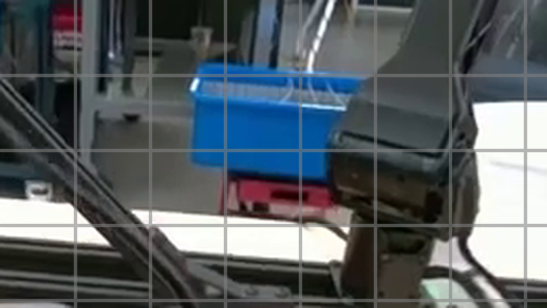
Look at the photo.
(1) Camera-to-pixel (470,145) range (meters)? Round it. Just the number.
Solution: 0.4
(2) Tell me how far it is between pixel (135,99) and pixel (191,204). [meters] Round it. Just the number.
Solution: 0.4
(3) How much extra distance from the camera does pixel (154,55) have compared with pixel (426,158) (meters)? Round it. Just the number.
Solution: 2.7
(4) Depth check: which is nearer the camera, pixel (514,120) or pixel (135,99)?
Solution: pixel (514,120)
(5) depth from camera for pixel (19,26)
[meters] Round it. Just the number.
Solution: 2.1
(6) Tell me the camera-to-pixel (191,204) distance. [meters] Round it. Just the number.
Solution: 2.4
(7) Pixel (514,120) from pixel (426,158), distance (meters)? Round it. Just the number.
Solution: 1.3
